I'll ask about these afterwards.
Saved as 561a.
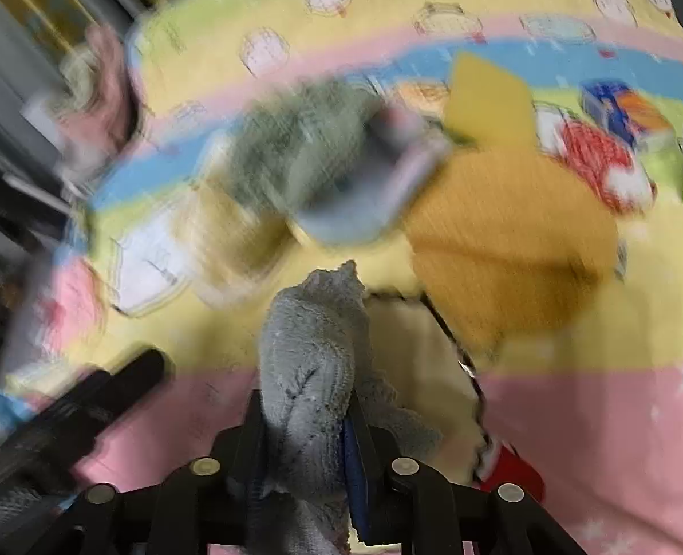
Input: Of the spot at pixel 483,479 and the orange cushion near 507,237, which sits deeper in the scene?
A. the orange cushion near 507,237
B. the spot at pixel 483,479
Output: A. the orange cushion near 507,237
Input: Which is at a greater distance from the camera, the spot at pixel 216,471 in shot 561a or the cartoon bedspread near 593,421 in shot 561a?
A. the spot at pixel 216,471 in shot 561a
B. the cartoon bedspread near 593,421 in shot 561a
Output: B. the cartoon bedspread near 593,421 in shot 561a
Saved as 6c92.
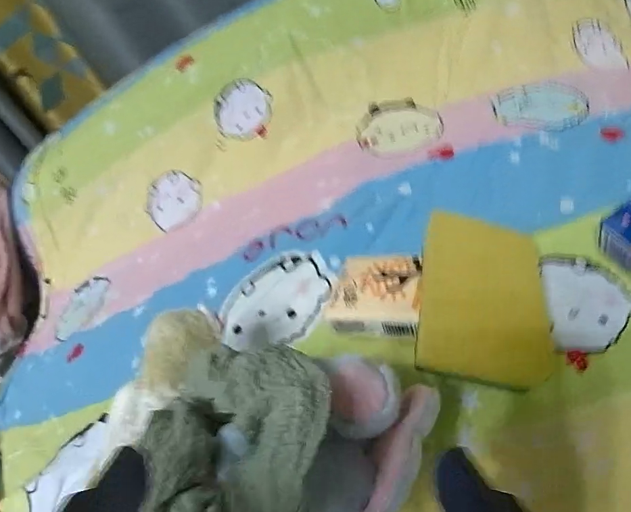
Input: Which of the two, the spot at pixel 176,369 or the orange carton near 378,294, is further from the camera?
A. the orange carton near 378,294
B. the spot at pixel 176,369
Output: A. the orange carton near 378,294
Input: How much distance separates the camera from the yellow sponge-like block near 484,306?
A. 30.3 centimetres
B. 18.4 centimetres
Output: B. 18.4 centimetres
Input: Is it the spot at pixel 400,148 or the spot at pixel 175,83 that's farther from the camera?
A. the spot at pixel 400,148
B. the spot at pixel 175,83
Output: B. the spot at pixel 175,83
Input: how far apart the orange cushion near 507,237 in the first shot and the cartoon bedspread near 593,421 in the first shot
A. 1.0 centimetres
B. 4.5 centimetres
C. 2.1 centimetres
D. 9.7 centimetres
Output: D. 9.7 centimetres
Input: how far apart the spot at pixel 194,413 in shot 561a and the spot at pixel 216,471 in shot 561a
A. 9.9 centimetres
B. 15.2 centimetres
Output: B. 15.2 centimetres
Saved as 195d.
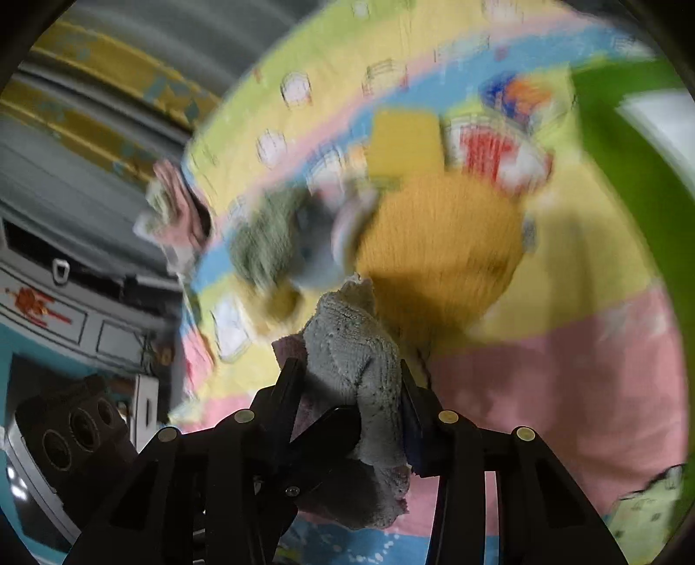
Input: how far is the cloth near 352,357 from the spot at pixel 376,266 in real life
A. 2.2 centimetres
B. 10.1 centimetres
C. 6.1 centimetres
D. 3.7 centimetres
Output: B. 10.1 centimetres
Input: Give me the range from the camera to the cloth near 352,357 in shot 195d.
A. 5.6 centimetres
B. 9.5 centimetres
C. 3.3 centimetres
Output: B. 9.5 centimetres
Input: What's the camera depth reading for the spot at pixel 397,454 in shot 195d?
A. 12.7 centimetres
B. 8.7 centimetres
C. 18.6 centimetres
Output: B. 8.7 centimetres
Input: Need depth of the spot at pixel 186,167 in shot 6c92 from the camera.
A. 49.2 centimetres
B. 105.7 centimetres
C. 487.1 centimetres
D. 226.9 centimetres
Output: A. 49.2 centimetres
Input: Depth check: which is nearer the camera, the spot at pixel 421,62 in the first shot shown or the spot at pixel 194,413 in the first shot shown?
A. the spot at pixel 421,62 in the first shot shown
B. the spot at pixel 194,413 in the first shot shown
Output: B. the spot at pixel 194,413 in the first shot shown
